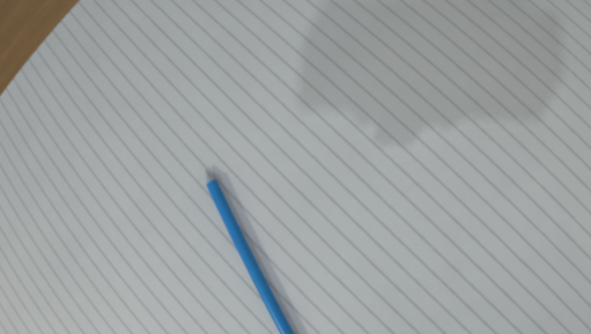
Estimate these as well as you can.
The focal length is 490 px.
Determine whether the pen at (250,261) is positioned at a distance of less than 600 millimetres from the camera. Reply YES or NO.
YES

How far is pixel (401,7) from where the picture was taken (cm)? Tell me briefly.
Pixel (401,7) is at a depth of 28.9 centimetres.

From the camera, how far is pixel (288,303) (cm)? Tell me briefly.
Pixel (288,303) lies at roughly 26.8 centimetres from the camera.

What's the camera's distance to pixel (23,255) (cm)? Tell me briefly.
The depth of pixel (23,255) is 31.3 centimetres.

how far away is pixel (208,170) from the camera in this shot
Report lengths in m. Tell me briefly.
Pixel (208,170) is at a depth of 0.294 metres.

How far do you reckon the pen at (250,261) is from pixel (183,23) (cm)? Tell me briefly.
Measured point to point, the pen at (250,261) and pixel (183,23) are 16.6 centimetres apart.

